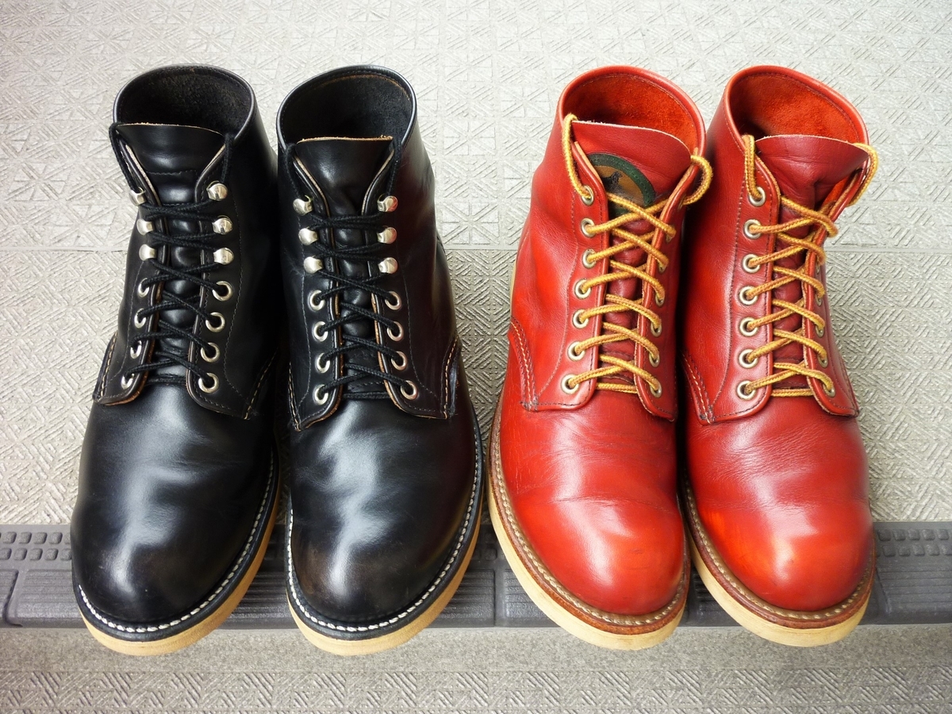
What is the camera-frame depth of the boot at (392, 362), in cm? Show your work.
Edge pixels: (370, 66), (385, 649)
Real size across the line of sight ≈ 32.4 cm
Apparent size = √((385 - 370)² + (649 - 66)²) = 583 px
Focal length ≈ 690 px
Distance = focal length · real size / apparent size = 690 · 32.4 / 583 = 38.3 cm
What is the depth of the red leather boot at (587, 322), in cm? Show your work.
Edge pixels: (614, 67), (583, 640)
Real size across the line of sight ≈ 32.2 cm
Apparent size = √((614 - 583)² + (640 - 67)²) = 574 px
Distance = focal length · real size / apparent size = 690 · 32.2 / 574 = 38.7 cm
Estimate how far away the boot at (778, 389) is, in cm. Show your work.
Edge pixels: (778, 65), (771, 641)
Real size across the line of sight ≈ 32.6 cm
Apparent size = √((778 - 771)² + (641 - 65)²) = 576 px
Distance = focal length · real size / apparent size = 690 · 32.6 / 576 = 39.1 cm
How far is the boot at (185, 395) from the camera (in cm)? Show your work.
Edge pixels: (215, 66), (156, 654)
Real size across the line of sight ≈ 32.7 cm
Apparent size = √((215 - 156)² + (654 - 66)²) = 591 px
Distance = focal length · real size / apparent size = 690 · 32.7 / 591 = 38.2 cm
